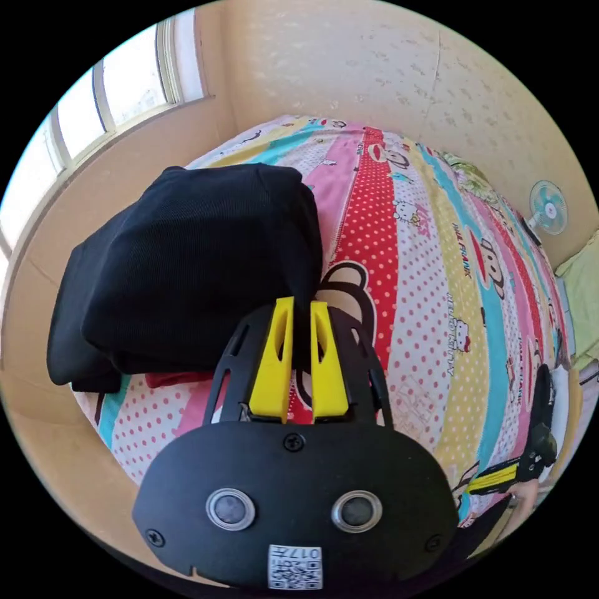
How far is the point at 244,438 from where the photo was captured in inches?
1.82

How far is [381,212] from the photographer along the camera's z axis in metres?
0.342

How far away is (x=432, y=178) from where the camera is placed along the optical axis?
475 millimetres

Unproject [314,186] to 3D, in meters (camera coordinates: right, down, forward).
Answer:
(0.034, -0.295, 0.381)

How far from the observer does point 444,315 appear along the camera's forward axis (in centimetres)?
24.9

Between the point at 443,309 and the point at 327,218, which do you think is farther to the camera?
the point at 327,218

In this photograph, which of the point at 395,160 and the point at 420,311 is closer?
the point at 420,311

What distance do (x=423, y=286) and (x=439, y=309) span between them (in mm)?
50

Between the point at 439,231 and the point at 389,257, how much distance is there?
0.700 ft

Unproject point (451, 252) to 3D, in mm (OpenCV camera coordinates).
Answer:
(351, -123, 312)

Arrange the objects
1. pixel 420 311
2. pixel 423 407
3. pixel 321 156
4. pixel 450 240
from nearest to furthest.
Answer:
pixel 423 407
pixel 420 311
pixel 450 240
pixel 321 156

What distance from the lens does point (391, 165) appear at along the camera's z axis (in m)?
0.474

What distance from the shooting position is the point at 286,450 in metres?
0.044

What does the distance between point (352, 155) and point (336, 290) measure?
595 millimetres

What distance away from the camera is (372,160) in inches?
19.02

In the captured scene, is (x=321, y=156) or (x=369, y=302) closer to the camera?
(x=369, y=302)

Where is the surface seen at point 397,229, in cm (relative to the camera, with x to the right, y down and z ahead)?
(20.2, -16.0, 32.0)

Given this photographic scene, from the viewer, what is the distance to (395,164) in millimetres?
479

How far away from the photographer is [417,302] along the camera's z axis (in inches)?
10.10

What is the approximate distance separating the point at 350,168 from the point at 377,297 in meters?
0.460

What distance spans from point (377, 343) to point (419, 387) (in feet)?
0.311

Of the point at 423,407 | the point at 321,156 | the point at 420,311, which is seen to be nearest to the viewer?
the point at 423,407

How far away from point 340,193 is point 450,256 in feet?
0.989
